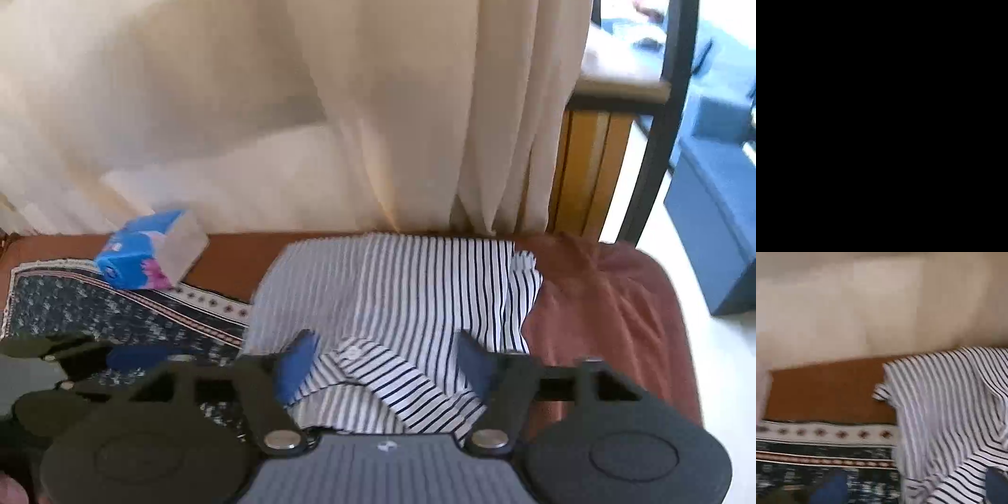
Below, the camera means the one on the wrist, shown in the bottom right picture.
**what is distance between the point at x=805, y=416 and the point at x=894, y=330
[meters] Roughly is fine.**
0.13 m.

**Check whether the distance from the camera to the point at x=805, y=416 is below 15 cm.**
No.

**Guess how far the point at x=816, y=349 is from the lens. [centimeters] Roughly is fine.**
33 cm.

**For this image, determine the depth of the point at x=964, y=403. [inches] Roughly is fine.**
9 in.

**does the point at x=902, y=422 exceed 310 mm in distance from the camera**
No.

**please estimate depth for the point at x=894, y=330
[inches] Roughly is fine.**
13 in.

